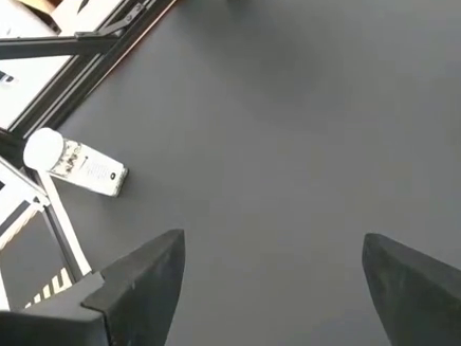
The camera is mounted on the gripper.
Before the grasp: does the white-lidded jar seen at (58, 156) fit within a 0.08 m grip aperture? yes
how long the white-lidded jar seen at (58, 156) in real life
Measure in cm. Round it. 11 cm end to end.
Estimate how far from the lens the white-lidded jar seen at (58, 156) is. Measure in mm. Around 354 mm.
